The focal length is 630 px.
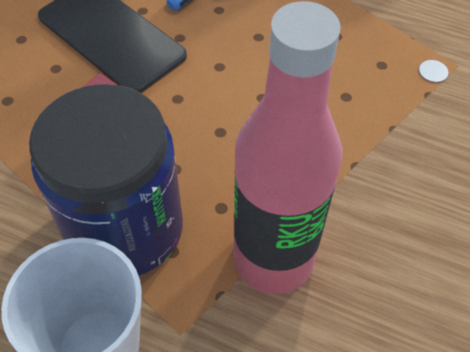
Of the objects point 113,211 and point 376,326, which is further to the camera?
point 376,326

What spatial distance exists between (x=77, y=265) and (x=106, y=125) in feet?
0.29

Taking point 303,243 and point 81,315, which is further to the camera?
point 81,315

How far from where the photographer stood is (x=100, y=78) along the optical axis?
1.661 feet

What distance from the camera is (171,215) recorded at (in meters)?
0.43

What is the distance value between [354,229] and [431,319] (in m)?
0.09

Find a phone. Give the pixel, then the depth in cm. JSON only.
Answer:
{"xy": [114, 40], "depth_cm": 57.7}

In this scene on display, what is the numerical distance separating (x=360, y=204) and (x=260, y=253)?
125 millimetres

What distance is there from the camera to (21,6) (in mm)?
612

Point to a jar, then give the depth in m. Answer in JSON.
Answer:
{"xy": [109, 171], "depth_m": 0.366}

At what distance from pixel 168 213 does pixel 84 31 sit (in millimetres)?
245

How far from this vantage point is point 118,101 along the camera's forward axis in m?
0.39

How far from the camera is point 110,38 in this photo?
22.76 inches

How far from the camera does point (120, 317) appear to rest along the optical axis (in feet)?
1.44

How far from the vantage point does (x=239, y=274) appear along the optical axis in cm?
46.0

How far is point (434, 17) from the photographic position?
608 mm

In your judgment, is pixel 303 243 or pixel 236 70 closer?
pixel 303 243

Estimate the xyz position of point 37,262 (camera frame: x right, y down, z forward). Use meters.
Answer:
(-0.117, 0.052, 0.376)

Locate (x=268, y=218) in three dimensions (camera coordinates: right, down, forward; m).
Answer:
(0.019, 0.025, 0.364)
